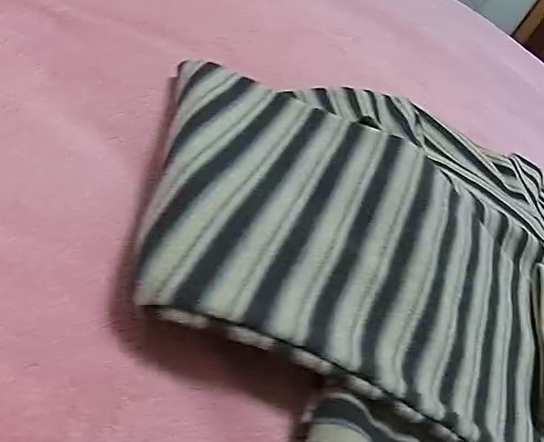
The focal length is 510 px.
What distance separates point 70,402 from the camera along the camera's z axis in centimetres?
11.8

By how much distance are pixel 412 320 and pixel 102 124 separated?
14.7cm

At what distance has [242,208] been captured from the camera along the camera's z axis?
0.186 meters

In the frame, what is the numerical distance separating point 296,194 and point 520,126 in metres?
0.464

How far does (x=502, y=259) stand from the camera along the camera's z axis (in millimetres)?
262

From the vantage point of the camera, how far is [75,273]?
0.485 ft

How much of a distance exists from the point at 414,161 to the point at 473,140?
187mm

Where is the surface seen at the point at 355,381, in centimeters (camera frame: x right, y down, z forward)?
(2.7, 4.9, 15.5)

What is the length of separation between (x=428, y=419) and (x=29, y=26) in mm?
266

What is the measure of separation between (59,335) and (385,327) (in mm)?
112

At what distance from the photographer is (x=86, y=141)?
0.194m

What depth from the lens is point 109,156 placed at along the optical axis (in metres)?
0.193

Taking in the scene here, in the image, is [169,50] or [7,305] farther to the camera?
[169,50]

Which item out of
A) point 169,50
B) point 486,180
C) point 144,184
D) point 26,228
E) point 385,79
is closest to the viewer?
point 26,228

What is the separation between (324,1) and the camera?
1.674 ft

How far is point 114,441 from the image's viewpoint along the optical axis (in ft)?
0.382

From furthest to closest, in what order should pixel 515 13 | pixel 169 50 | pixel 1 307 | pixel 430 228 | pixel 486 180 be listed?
pixel 515 13
pixel 486 180
pixel 169 50
pixel 430 228
pixel 1 307

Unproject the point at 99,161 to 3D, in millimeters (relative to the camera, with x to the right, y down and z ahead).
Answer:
(-64, -25, 188)

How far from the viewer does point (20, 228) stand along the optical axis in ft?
0.492

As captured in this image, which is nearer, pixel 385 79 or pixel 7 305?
pixel 7 305

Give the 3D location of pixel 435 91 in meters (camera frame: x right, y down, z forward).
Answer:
(0.154, -0.126, 0.451)

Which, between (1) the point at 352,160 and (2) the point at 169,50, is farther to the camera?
(2) the point at 169,50

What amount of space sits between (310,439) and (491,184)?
0.268 meters
